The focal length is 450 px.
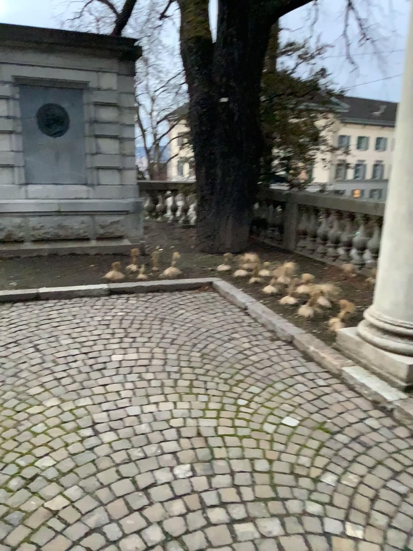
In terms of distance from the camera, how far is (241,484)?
2141 millimetres

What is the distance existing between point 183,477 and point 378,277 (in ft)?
6.43

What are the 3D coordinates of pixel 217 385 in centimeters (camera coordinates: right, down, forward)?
(8, 79, 309)

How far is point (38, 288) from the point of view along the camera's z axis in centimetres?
491

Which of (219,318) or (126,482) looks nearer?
(126,482)

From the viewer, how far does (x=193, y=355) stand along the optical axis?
11.6ft

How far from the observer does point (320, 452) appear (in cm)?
243

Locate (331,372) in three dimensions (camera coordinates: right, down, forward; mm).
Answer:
(912, 746, 3299)

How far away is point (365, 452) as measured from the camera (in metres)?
2.45

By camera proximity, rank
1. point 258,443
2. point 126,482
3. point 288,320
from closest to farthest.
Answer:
point 126,482 < point 258,443 < point 288,320

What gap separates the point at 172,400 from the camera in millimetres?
2859

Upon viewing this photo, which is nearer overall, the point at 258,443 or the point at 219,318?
the point at 258,443

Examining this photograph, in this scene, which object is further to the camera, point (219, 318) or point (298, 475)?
point (219, 318)

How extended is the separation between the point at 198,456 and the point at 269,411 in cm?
64

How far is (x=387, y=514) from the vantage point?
203cm

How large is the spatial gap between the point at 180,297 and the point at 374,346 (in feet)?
7.42

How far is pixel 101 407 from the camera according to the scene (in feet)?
8.98

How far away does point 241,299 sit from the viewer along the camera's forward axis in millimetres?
4742

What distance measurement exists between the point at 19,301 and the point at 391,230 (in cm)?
354

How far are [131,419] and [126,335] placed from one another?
128cm

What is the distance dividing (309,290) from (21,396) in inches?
109

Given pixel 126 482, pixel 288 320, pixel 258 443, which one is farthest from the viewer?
pixel 288 320

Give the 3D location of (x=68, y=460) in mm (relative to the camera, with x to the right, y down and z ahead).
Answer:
(-676, 945, 2248)
